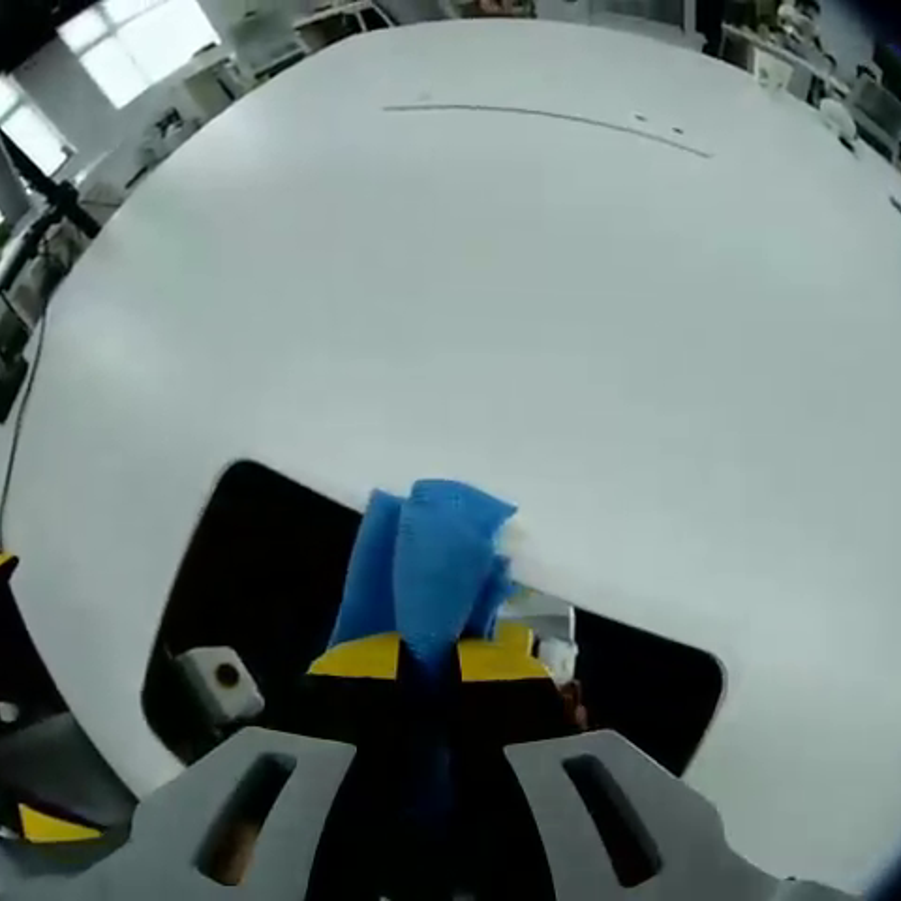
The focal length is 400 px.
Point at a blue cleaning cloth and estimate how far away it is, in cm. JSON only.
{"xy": [427, 580], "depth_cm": 10.3}
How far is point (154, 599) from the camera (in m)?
0.167
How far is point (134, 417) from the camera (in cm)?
21.1
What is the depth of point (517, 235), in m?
0.181
